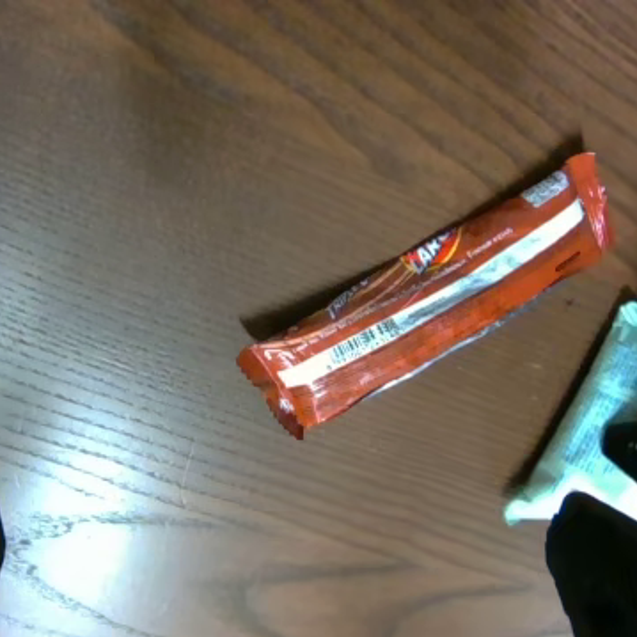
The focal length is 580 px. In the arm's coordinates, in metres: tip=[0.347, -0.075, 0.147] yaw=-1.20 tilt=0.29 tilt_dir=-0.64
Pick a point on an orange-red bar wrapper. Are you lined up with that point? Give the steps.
Orange-red bar wrapper: at (448, 291)
Going straight down, the gripper lands at: (177, 292)
Gap right in the image ≈ 0.110 m
Gap up in the image ≈ 0.000 m
Image right, in the arm's axes = (cos(yaw), sin(yaw)) = (cos(-1.20), sin(-1.20)) = (0.362, -0.932)
Image up, in the arm's axes = (-sin(yaw), cos(yaw)) = (0.932, 0.362)
Move = gap right * image right + gap up * image up = 0.110 * (0.362, -0.932) + 0.000 * (0.932, 0.362) = (0.040, -0.103) m
Goal = tip + move = (0.347, -0.075) + (0.040, -0.103) = (0.387, -0.178) m
Length of the move = sqrt(0.040^2 + (-0.103)^2) = 0.110 m
Lined up (within 0.02 m)? 0.110 >= 0.02, so no
